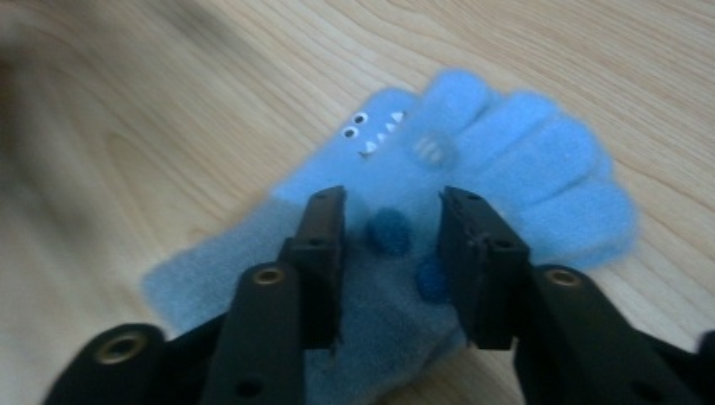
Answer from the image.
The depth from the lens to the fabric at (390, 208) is 100 mm.
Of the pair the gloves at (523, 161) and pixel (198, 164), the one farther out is pixel (198, 164).
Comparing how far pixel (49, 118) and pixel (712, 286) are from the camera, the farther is pixel (49, 118).
